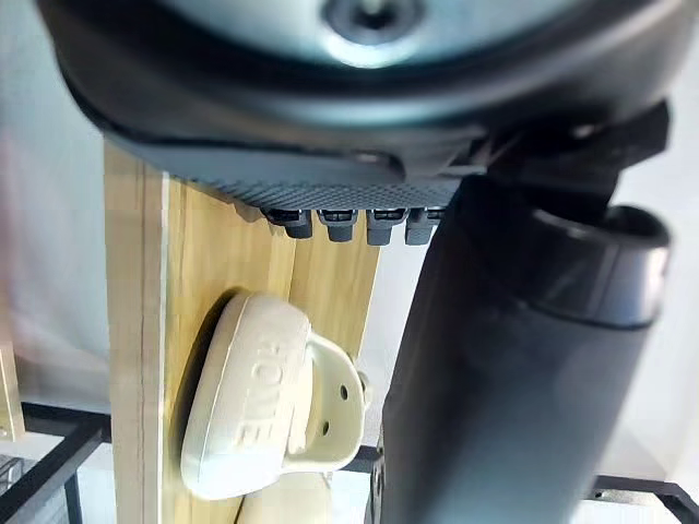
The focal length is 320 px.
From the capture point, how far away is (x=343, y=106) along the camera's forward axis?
0.146 ft

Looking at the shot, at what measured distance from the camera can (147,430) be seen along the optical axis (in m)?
0.101

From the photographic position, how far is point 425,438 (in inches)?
2.41

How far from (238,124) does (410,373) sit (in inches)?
2.09

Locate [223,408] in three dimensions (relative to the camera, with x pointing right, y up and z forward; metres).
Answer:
(-0.047, -0.044, 0.109)

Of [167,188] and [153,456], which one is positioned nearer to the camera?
[167,188]

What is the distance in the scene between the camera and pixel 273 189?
70mm

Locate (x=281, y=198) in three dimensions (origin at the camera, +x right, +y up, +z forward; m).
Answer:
(-0.020, 0.019, 0.079)

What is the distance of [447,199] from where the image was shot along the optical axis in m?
0.068

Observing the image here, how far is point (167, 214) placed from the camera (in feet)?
0.253

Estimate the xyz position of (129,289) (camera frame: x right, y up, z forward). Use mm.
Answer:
(-60, -3, 84)

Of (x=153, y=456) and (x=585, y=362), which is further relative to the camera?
(x=153, y=456)

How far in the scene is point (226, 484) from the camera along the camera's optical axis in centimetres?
11.2

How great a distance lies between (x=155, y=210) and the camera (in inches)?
2.98

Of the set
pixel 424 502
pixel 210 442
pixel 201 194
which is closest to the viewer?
pixel 424 502

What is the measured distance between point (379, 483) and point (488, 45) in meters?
0.092

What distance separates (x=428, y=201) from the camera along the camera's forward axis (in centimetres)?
7.3

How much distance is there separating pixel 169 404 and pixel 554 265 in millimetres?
114

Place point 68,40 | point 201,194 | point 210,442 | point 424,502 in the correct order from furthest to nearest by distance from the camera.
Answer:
point 210,442, point 201,194, point 424,502, point 68,40

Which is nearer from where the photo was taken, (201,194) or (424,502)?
(424,502)

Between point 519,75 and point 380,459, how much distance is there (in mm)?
84

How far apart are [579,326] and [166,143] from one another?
0.068m
